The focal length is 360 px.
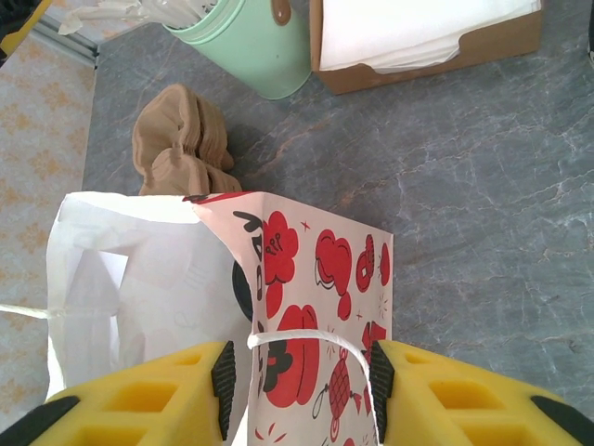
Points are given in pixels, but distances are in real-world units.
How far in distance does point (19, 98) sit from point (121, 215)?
2.171 feet

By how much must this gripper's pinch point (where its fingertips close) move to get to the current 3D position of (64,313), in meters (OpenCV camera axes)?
(-0.136, 0.018, 0.113)

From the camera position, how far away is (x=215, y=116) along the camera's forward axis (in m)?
0.446

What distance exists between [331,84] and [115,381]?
38.6 cm

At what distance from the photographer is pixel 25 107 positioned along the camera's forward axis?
678 mm

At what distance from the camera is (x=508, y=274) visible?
0.317 meters

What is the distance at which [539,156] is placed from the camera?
0.316 metres

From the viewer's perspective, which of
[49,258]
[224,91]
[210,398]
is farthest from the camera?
[224,91]

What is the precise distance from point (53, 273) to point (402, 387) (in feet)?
0.702

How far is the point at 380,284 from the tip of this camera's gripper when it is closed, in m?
0.256

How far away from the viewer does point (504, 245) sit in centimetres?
32.1

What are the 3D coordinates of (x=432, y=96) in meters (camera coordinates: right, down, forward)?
(0.136, -0.127, 0.371)

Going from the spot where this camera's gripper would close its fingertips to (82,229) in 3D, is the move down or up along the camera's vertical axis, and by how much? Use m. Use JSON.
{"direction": "up", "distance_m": 0.029}

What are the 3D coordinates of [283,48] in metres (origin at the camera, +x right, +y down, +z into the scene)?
(-0.019, -0.190, 0.400)

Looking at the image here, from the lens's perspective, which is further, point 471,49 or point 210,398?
point 471,49

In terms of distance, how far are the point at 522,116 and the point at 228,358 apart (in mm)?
348

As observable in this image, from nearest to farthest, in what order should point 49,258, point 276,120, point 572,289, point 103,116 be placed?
1. point 49,258
2. point 572,289
3. point 276,120
4. point 103,116

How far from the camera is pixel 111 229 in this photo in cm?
22.0

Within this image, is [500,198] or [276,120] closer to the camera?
[500,198]

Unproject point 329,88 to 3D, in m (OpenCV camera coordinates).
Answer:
(0.033, -0.150, 0.414)

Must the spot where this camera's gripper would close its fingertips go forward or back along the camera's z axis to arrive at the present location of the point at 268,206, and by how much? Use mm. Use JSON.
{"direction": "forward", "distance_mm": 82}

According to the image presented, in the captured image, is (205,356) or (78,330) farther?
(78,330)

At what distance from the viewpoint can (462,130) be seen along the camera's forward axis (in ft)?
1.154

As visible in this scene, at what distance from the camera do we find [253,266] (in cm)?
15.1

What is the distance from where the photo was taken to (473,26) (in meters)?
0.312

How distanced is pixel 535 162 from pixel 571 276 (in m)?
0.101

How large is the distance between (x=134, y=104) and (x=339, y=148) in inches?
16.44
